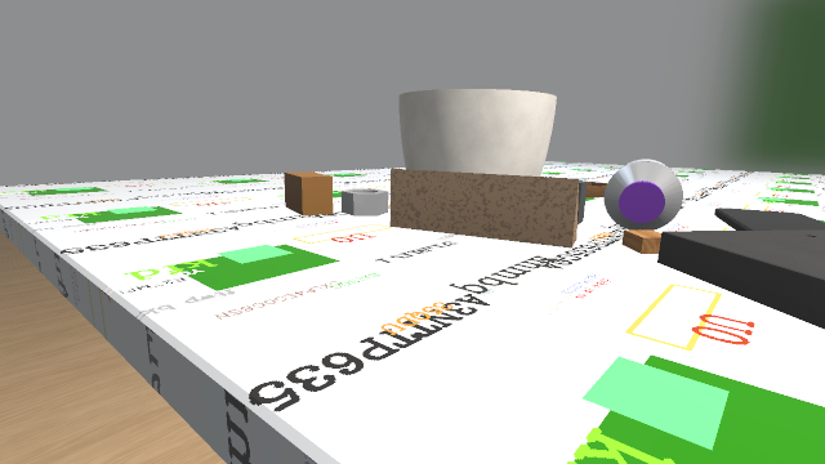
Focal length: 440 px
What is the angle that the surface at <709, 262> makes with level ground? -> roughly 90 degrees
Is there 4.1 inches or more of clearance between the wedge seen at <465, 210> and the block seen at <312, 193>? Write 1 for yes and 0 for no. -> 0
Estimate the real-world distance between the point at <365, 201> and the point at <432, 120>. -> roughly 3.8 inches
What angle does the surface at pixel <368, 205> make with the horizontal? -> roughly 90 degrees
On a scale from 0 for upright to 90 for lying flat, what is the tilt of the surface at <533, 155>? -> roughly 10 degrees
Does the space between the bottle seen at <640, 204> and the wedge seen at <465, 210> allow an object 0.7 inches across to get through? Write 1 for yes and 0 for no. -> 1
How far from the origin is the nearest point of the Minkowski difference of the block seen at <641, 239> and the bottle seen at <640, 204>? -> roughly 0.5 inches
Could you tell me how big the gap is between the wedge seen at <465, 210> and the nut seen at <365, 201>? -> roughly 1.4 inches
